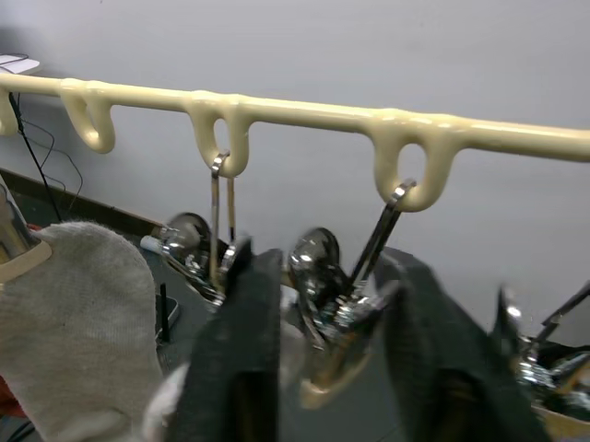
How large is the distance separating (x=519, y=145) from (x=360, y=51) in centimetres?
71.8

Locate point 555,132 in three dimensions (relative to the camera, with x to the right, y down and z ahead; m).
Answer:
(0.054, -0.018, 0.073)

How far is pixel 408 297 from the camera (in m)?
0.077

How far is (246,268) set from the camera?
0.272 feet

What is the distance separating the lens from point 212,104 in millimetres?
96

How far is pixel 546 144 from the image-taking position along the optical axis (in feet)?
0.240

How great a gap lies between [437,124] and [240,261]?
55mm

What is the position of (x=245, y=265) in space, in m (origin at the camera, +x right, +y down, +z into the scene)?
(-0.011, 0.011, 0.084)

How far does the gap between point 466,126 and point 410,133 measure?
12 mm

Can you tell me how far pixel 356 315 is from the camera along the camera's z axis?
87mm

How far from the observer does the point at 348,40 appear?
710 millimetres

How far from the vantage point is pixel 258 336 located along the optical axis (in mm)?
65

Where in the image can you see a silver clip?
[343,309]

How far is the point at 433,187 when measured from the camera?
3.46 inches
